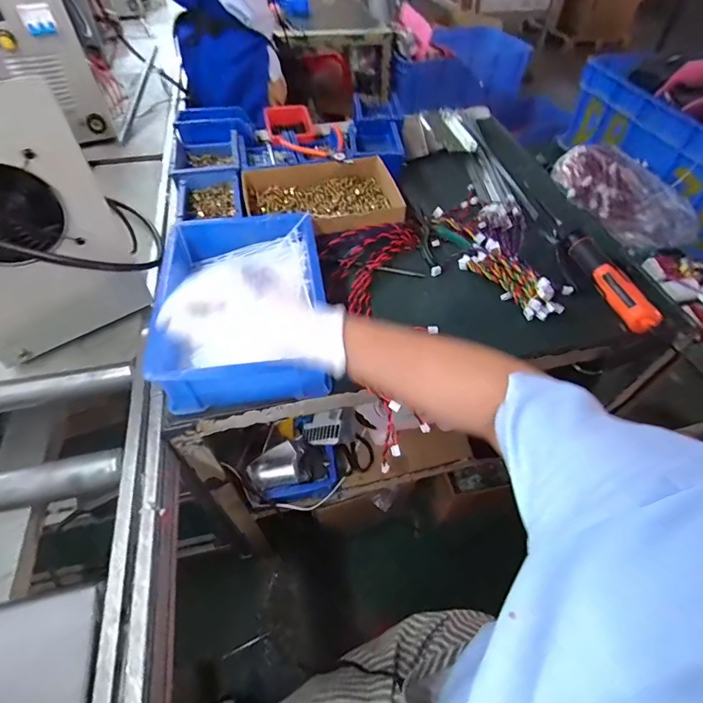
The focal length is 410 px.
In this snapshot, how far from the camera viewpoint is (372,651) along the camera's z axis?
512mm

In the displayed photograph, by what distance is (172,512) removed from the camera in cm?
48.1

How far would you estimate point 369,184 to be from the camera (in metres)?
0.79

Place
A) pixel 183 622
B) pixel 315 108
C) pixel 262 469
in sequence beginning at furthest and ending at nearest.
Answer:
pixel 315 108 → pixel 183 622 → pixel 262 469

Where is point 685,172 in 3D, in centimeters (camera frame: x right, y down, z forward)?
(65.4, -35.1, 79.4)

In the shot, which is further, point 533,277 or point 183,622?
point 183,622

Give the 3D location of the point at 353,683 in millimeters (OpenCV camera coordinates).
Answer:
(3, 377, 465)

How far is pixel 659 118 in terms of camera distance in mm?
788

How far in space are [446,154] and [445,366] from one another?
27.42 inches

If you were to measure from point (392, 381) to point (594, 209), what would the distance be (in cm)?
65.3

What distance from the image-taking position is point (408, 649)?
1.614 feet

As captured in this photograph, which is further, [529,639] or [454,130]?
[454,130]

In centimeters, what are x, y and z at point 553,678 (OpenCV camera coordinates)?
(9.8, 15.8, 19.8)

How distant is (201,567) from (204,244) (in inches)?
42.78

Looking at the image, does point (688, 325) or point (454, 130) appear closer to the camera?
point (688, 325)

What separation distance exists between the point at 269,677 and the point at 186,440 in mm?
728

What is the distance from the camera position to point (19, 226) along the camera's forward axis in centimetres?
44.8

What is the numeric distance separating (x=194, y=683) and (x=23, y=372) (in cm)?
70.8

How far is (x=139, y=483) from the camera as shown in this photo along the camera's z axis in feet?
1.52

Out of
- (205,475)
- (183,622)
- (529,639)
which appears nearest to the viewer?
(529,639)

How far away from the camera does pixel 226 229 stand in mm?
617

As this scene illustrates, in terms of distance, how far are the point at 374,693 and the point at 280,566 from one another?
73.0 cm

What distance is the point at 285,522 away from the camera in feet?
3.49
